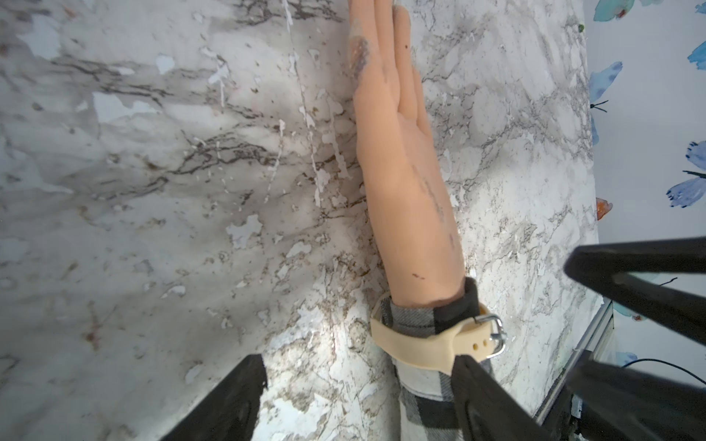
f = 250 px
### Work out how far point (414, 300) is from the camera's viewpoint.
129 mm

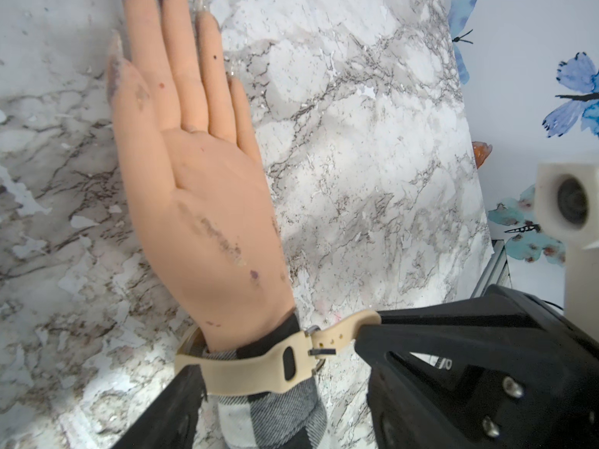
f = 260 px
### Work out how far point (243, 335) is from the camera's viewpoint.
115 mm

